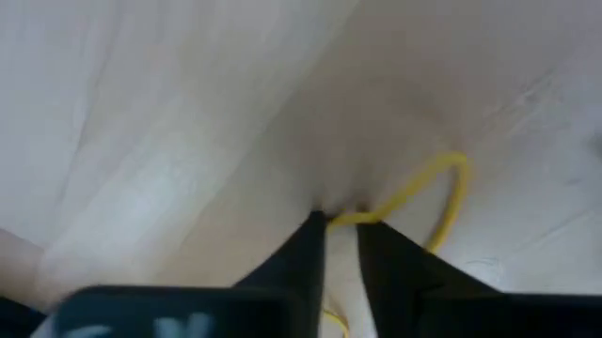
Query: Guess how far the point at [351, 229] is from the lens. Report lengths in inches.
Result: about 3.8 inches
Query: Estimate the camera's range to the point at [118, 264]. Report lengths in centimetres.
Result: about 11.8 centimetres
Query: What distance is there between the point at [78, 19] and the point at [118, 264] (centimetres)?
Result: about 8.8 centimetres
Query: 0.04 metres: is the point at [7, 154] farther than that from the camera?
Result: yes
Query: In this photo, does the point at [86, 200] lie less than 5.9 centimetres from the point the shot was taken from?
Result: no
